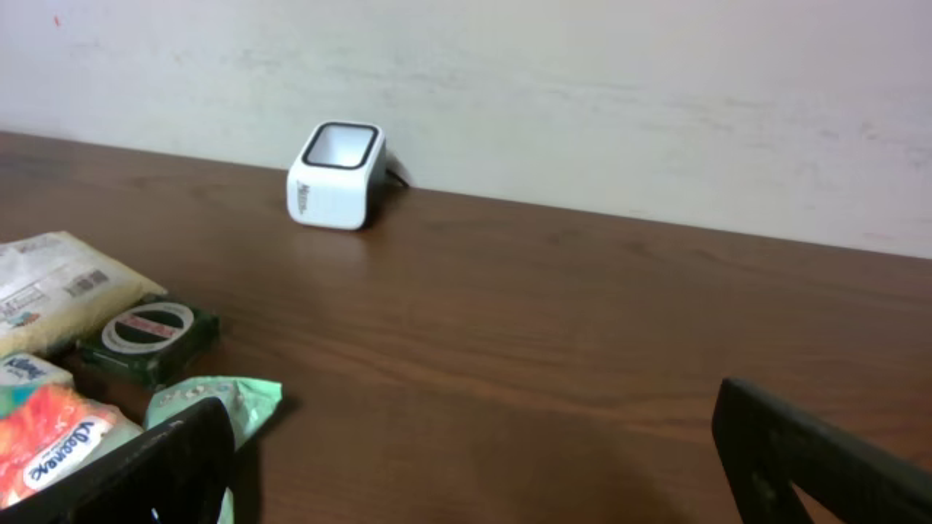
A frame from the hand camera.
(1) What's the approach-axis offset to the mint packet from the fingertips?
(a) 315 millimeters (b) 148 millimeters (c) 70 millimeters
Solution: (b)
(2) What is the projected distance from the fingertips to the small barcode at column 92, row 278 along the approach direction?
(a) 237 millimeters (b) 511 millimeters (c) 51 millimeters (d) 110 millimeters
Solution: (a)
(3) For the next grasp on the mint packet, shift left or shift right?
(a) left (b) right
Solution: (a)
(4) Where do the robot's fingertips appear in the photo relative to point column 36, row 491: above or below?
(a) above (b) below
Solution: (a)
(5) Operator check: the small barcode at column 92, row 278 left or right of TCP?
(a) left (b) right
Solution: (a)
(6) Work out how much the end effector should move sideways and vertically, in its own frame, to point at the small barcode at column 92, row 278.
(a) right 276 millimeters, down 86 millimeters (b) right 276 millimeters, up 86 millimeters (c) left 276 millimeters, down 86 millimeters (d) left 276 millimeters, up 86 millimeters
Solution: (c)
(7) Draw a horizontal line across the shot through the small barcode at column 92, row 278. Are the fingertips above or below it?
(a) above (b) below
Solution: (b)
